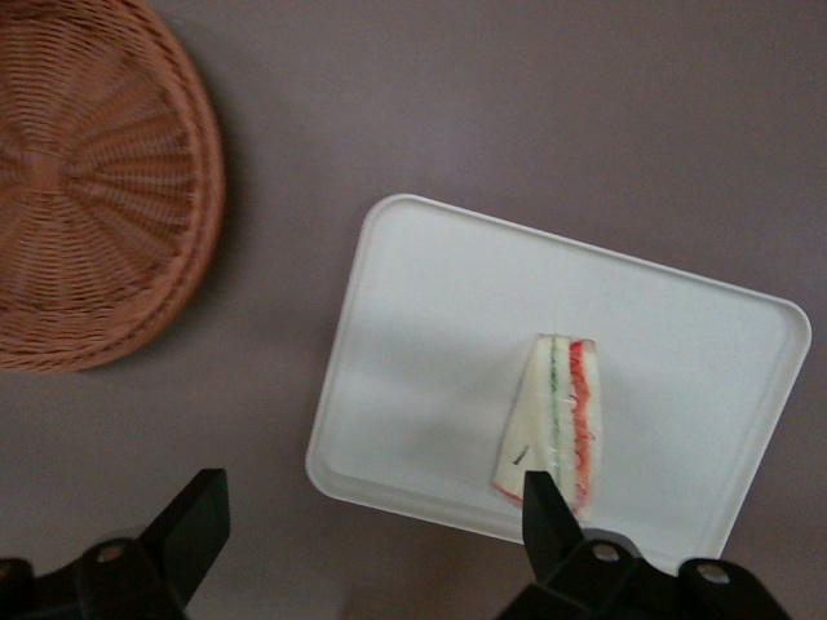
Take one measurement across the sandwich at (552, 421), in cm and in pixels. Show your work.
Physical size ≈ 7.4 cm
Edges: (510, 412), (600, 432)
Size in the image = √((600 − 510)² + (432 − 412)²) = 92 px
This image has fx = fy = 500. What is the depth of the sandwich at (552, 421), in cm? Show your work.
Depth = focal length × physical size ÷ size in the image = 500 × 7.4 ÷ 92 = 40.2 cm
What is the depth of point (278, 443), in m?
0.433
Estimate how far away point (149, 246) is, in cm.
39.0
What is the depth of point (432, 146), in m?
0.389
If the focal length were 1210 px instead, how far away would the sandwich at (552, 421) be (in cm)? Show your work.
Depth = focal length × physical size ÷ size in the image = 1210 × 7.4 ÷ 92 = 97.3 cm
